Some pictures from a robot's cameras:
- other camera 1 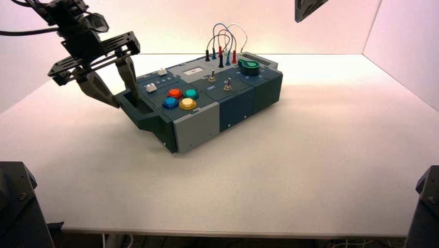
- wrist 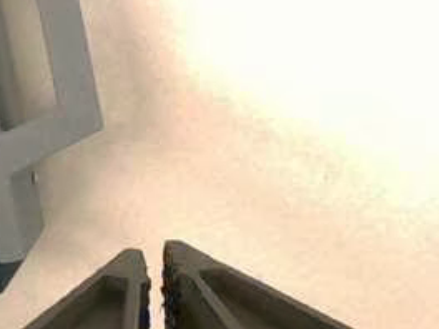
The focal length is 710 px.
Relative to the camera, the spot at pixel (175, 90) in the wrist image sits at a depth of 0.341 metres.
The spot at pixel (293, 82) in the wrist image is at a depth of 0.349 metres.
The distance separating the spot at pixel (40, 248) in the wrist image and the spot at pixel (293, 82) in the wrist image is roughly 0.146 metres.
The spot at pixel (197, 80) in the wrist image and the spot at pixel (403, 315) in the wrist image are 0.153 metres apart.
